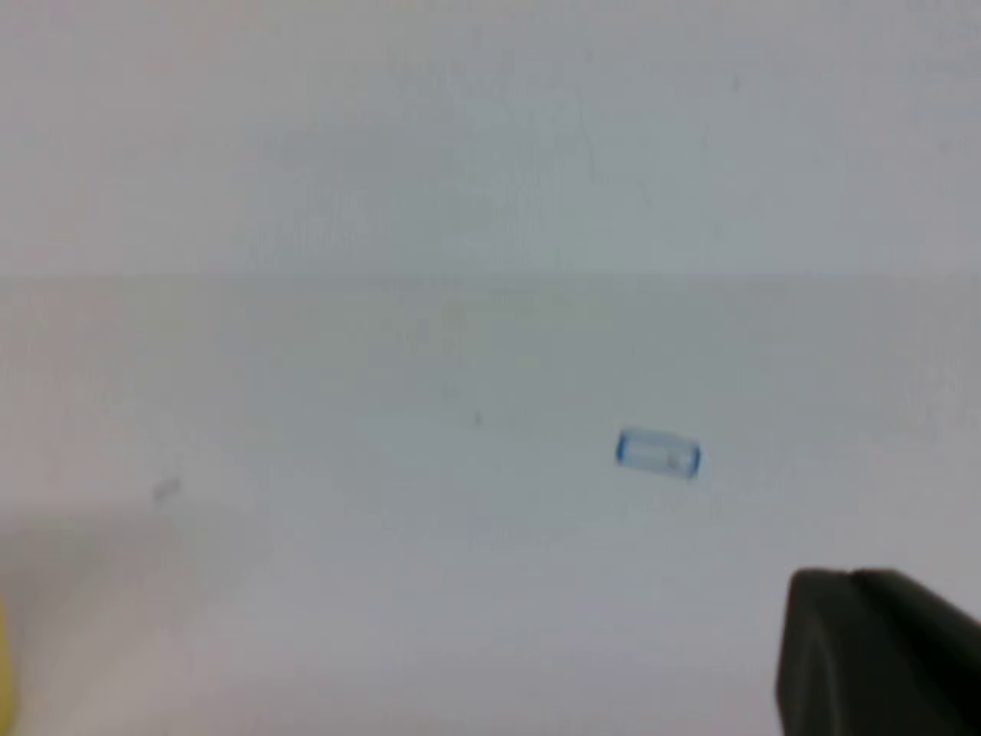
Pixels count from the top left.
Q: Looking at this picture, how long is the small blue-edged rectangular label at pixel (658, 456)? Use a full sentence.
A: The maximum extent of the small blue-edged rectangular label at pixel (658, 456) is roughly 4 centimetres.
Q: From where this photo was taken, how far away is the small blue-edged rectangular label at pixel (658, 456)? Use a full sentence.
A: From the lens, the small blue-edged rectangular label at pixel (658, 456) is about 45 centimetres away.
